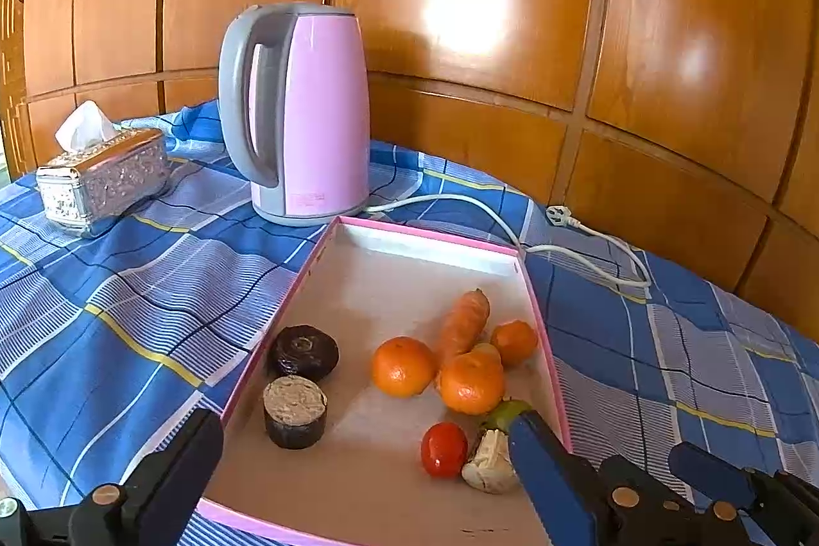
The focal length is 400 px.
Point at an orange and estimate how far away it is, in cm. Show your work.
Position in the image: (401, 363)
Edges: (380, 389), (425, 344)
Span in pixels = sqrt((425 - 380)^2 + (389 - 344)^2) = 64 px
Real span ≈ 3.8 cm
Depth = focal length * real span / span in pixels = 400 * 3.8 / 64 = 23.8 cm
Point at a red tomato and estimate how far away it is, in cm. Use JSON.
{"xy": [444, 444], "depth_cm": 19.6}
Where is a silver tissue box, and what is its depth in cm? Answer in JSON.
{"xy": [87, 186], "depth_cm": 36.7}
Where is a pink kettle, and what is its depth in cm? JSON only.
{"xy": [291, 67], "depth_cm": 32.4}
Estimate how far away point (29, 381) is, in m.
0.218
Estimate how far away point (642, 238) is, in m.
0.487
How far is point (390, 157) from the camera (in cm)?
55.1
